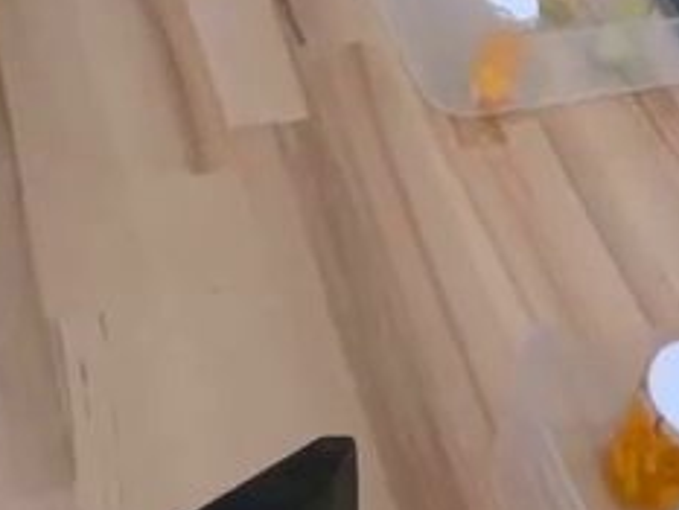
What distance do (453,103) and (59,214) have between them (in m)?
0.199

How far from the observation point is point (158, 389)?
392mm

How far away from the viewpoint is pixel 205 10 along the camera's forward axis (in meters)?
0.529

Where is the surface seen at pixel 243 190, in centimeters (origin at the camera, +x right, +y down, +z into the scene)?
(-4.2, -2.9, 45.7)

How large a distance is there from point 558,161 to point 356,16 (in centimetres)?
14.2

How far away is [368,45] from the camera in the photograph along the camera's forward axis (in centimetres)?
52.7

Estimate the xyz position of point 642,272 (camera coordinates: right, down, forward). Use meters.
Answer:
(0.151, 0.008, 0.453)

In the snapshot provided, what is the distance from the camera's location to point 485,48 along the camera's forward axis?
46.7 centimetres

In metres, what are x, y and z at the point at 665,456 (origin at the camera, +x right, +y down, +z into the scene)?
(0.122, 0.075, 0.335)

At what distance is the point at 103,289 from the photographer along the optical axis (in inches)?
16.40

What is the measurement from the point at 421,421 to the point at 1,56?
0.885 feet

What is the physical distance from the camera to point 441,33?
47.4cm

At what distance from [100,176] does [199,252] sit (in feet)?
0.197

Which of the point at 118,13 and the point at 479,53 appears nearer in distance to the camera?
the point at 479,53

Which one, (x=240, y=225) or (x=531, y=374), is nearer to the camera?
(x=531, y=374)

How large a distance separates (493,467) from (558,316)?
3.40 inches

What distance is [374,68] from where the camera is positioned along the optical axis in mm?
517

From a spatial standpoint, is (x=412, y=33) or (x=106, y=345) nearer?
(x=106, y=345)

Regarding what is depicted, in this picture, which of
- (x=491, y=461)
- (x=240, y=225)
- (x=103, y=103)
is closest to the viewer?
(x=491, y=461)

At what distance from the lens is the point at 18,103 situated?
475mm

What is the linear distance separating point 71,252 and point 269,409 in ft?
0.363

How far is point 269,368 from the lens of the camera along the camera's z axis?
0.402 m

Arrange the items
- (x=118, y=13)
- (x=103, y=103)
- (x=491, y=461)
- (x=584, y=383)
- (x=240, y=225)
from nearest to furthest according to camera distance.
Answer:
(x=491, y=461) < (x=584, y=383) < (x=240, y=225) < (x=103, y=103) < (x=118, y=13)
